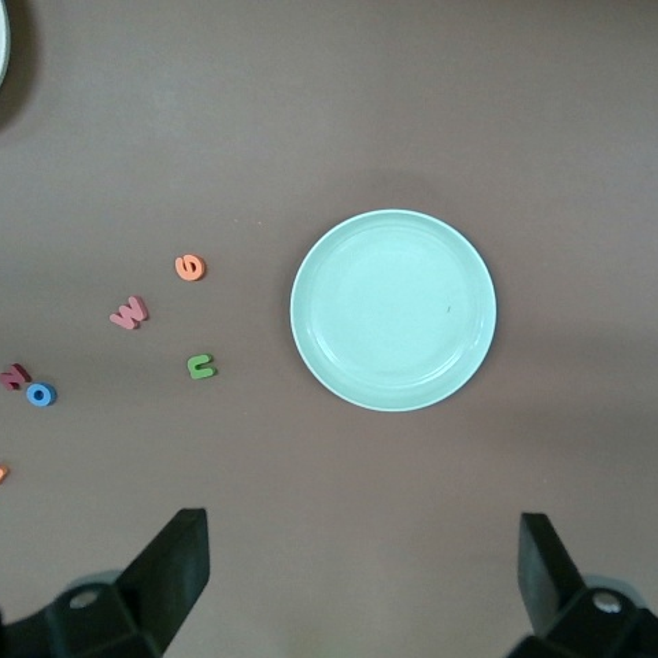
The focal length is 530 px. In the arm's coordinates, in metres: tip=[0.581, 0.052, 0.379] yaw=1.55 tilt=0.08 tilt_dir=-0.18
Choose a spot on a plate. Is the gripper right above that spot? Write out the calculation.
Plate: pixel (392, 298)
Spot straight below the gripper: (394, 316)
Gap right in the image: about 0.000 m
Gap up in the image: about 0.018 m
Image right, in the arm's axes = (cos(yaw), sin(yaw)) = (cos(1.55), sin(1.55)) = (0.021, 1.000)
Image up, in the arm's axes = (-sin(yaw), cos(yaw)) = (-1.000, 0.021)
Move = gap right * image right + gap up * image up = 0.000 * (0.021, 1.000) + 0.018 * (-1.000, 0.021) = (-0.018, 0.000) m
New position = tip + move = (0.581, 0.052) + (-0.018, 0.000) = (0.563, 0.052) m
Distance to move = sqrt((-0.018)^2 + 0.000^2) = 0.018 m
Lined up (within 0.02 m)? 0.018 < 0.02, so yes
